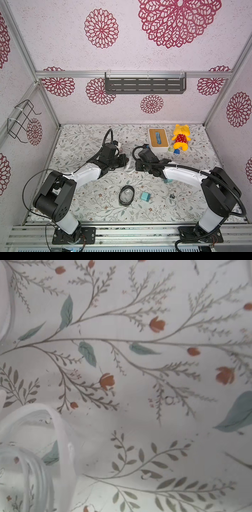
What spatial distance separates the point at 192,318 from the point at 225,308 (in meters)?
0.02

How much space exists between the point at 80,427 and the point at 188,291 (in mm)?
125

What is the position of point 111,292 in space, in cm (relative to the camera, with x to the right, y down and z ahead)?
(-1.4, -7.1, 20.2)

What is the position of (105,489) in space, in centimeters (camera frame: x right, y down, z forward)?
(-1.5, 6.8, 16.7)

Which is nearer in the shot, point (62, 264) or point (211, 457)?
point (211, 457)

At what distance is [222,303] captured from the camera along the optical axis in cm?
19.4

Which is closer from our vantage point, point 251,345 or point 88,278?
point 251,345

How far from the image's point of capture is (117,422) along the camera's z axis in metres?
0.18

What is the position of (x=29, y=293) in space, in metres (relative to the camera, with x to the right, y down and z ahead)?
(-0.089, -0.080, 0.208)

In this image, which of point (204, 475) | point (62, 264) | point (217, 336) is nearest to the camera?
point (204, 475)

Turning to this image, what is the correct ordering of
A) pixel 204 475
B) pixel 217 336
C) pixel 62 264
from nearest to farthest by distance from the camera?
pixel 204 475 → pixel 217 336 → pixel 62 264

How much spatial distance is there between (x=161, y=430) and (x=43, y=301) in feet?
0.47

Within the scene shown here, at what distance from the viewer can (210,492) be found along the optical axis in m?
0.17

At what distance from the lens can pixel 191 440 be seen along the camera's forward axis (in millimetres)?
173

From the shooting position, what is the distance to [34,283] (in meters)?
0.21

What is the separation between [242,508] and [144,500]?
0.06m

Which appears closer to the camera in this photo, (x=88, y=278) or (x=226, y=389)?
(x=226, y=389)

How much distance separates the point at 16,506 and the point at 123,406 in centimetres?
11.0

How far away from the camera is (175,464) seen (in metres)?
0.17

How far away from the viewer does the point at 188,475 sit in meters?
0.17

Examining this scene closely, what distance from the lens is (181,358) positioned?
186 mm

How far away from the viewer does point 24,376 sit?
0.19 m

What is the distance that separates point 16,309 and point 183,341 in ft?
0.47
